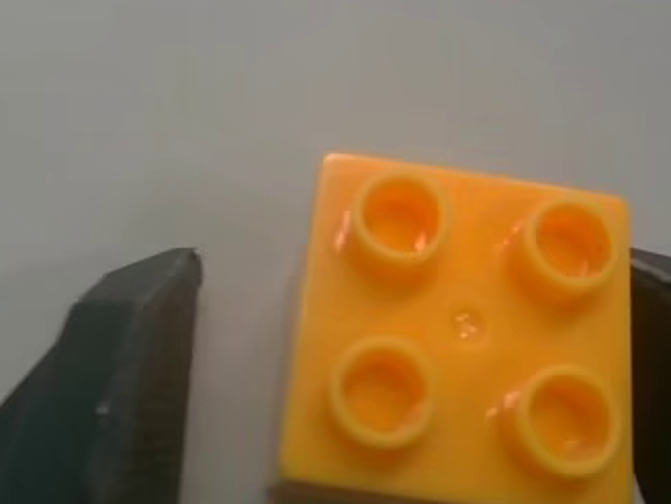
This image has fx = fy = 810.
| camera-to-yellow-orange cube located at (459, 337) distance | 3.1in. |
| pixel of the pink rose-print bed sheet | Not in frame. |
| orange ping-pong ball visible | No. |
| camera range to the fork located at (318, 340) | Not in view. |
